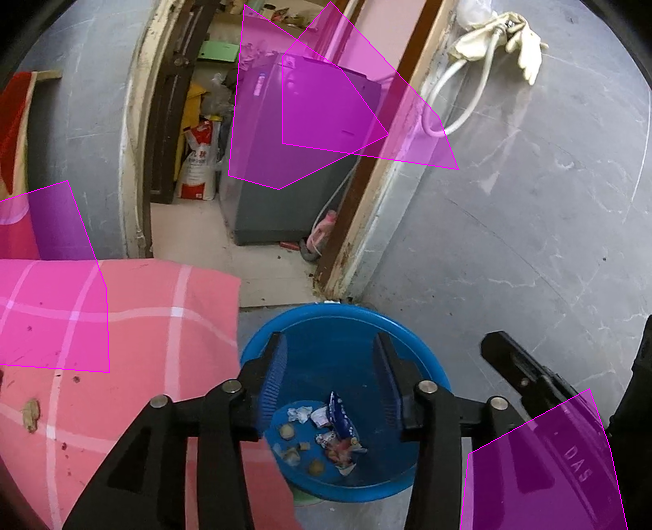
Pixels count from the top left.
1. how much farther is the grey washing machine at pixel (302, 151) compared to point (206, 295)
approx. 728 mm
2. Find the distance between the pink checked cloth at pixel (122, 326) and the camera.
approx. 140 mm
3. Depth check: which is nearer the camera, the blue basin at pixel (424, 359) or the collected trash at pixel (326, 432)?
the blue basin
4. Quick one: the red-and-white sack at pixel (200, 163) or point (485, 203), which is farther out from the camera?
the red-and-white sack at pixel (200, 163)
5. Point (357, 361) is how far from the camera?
approx. 407 mm
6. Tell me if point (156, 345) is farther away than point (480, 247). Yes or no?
no
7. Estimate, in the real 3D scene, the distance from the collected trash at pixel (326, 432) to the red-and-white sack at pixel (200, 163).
approx. 1423 mm
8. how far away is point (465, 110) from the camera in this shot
approx. 511 mm
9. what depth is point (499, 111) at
approx. 456 mm
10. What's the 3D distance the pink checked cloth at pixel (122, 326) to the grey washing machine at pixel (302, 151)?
approx. 957 mm
